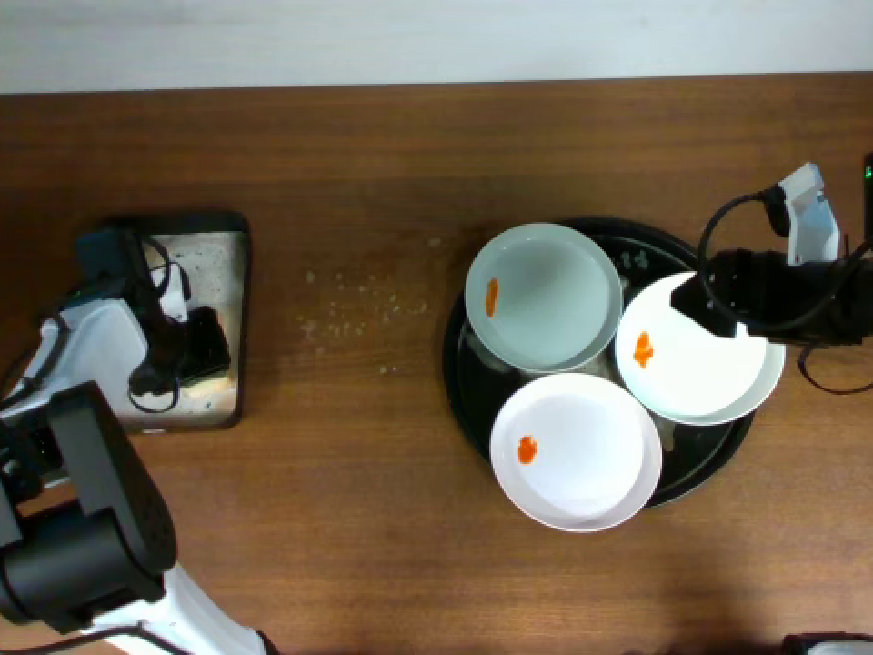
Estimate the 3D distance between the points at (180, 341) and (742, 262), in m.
0.526
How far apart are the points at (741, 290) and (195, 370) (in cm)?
54.8
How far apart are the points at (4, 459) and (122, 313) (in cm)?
16.7
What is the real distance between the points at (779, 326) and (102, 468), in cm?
46.7
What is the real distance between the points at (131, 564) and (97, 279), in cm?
34.2
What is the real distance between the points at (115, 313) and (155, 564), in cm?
22.9
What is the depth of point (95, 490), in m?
0.483
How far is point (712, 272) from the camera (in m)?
0.647
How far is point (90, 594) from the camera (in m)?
0.492
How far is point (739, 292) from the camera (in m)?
0.625
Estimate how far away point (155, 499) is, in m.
0.528
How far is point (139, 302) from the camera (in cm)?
68.9
